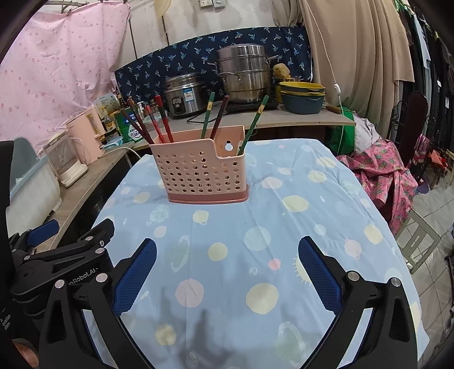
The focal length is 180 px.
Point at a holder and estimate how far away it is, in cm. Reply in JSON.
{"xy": [199, 171], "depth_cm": 33.3}
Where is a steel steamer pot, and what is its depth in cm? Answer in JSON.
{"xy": [243, 67], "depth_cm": 68.9}
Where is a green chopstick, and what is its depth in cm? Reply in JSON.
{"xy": [265, 99], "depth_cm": 29.3}
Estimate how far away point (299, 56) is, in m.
0.822
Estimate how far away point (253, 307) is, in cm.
20.1
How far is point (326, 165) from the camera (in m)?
0.427
